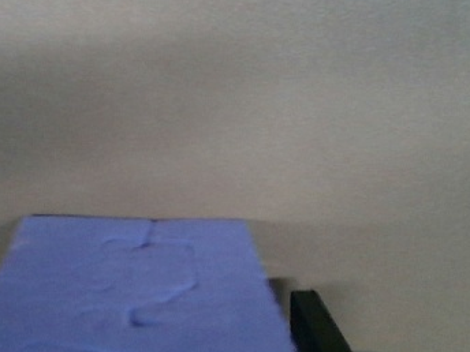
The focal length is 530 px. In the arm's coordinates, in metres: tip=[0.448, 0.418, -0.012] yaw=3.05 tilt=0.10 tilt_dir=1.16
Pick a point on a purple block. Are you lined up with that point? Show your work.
Purple block: pixel (129, 317)
Going straight down, the gripper lands at: (138, 299)
Gap right in the picture ≈ 0.003 m
Gap up in the picture ≈ 0.026 m, ignoring height (the point only appears below the landing spot because of the viewpoint)
Picture right, in the arm's axes = (cos(yaw), sin(yaw)) = (cos(3.05), sin(3.05)) = (-0.996, 0.091)
Picture up, in the arm's axes = (-sin(yaw), cos(yaw)) = (-0.091, -0.996)
Move = gap right × picture right + gap up × picture up = 0.003 × (-0.996, 0.091) + 0.026 × (-0.091, -0.996) = (-0.005, -0.026) m
Goal = tip + move = (0.448, 0.418) + (-0.005, -0.026) = (0.443, 0.392) m
Distance to move = √((-0.005)² + (-0.026)²) = 0.026 m
Lined up (within 0.02 m)? 0.026 ≥ 0.02, so no
